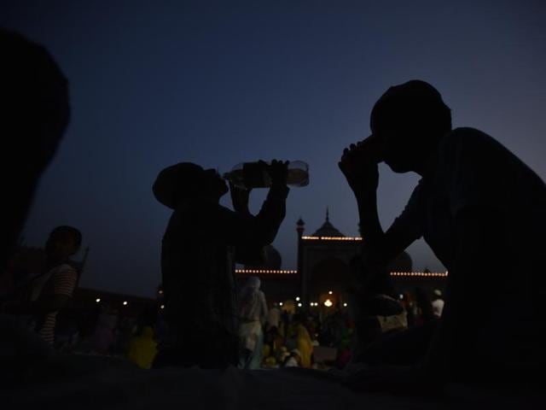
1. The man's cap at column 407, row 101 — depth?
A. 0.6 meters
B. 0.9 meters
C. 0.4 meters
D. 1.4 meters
B. 0.9 meters
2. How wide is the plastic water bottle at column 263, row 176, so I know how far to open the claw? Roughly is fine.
0.1 meters
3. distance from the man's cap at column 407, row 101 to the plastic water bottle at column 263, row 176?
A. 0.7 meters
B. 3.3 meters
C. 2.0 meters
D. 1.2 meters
A. 0.7 meters
